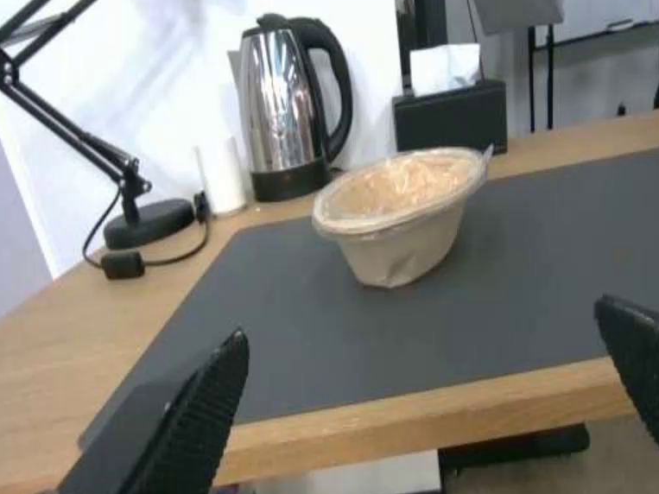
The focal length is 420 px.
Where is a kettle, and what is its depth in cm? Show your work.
Position in the image: (290, 146)
Opposite edges: (240, 111), (352, 97)
Apparent span = sqrt((352 - 240)**2 + (111 - 97)**2) = 113 px
Real span ~ 20.0 cm
Distance = focal length * real span / apparent span = 420 * 20.0 / 113 = 74.3 cm
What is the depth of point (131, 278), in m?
0.540
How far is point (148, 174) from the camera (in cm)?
89.9
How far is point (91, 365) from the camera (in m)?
0.360
